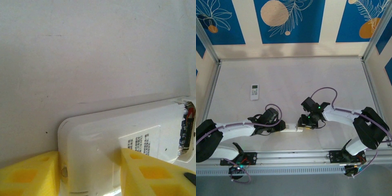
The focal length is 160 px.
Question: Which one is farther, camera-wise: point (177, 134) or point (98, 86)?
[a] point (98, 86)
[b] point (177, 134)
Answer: b

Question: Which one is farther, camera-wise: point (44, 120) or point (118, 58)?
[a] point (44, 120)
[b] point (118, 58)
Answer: b

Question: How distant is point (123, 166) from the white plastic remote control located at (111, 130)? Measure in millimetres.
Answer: 19 mm

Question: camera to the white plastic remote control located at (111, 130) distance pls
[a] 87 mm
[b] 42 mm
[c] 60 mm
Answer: a

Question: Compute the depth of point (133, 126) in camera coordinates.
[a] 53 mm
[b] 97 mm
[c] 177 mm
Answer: b

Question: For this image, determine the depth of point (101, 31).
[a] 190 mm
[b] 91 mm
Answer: b

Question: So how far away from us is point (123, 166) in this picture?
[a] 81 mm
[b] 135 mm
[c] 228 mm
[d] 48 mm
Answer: a

